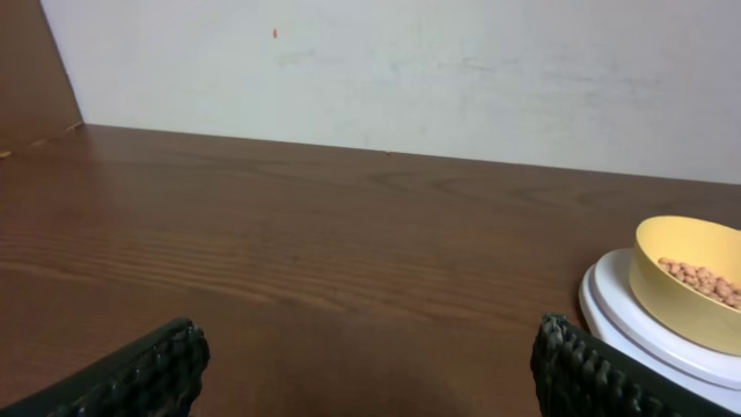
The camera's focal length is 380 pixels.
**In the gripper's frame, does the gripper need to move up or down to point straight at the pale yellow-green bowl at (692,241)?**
down

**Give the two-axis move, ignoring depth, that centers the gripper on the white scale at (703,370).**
right by 225 mm, down by 138 mm

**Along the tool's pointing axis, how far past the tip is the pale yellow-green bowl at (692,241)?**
210 mm

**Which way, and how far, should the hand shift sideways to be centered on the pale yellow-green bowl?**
right by 279 mm

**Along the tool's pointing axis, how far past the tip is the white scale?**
110 mm

